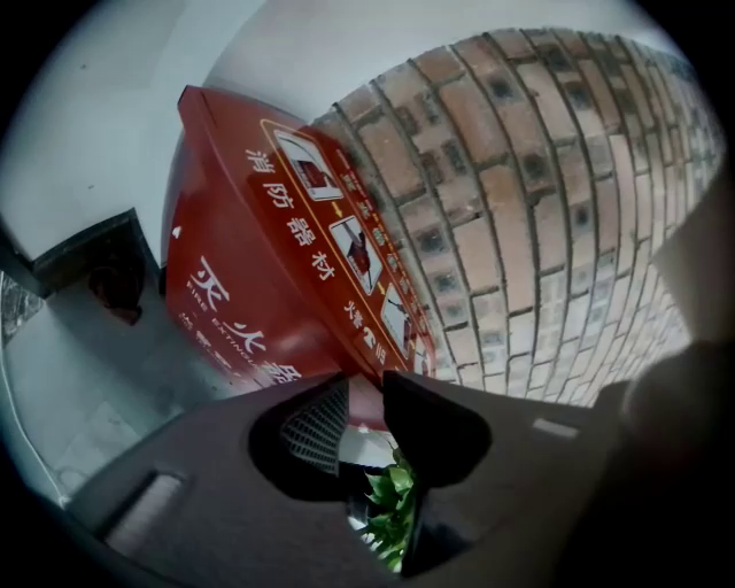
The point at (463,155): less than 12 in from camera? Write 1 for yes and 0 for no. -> 1
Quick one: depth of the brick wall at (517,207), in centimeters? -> The depth is 17.8 cm.
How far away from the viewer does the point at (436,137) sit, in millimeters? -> Estimated at 170 mm.
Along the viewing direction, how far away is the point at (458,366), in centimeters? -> 35.9 cm from the camera.
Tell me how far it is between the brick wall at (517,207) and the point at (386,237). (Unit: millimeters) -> ~188 mm
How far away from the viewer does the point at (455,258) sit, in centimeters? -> The camera is 24.6 cm from the point at (455,258).
